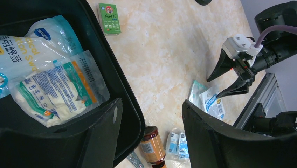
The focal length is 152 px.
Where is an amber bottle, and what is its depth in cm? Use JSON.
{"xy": [153, 145], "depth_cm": 30.0}
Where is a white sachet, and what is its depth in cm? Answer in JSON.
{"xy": [211, 105], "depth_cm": 44.2}
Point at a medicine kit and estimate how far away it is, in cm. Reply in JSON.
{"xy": [122, 80], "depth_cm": 23.0}
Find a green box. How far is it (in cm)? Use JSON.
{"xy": [109, 18], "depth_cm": 29.3}
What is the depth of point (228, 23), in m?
0.548
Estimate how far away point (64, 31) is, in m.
0.244
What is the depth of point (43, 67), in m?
0.228
